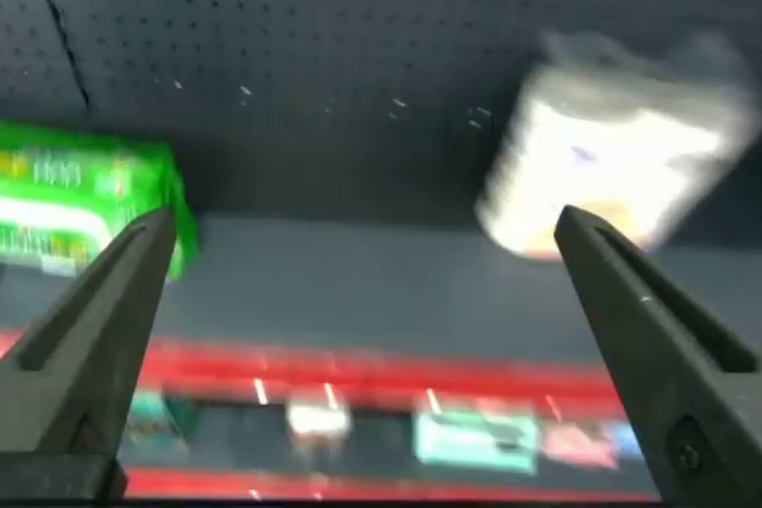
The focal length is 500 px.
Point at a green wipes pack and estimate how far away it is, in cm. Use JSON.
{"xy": [38, 189], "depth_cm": 36.3}
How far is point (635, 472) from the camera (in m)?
0.76
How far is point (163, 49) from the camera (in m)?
0.54
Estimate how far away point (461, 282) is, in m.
0.45
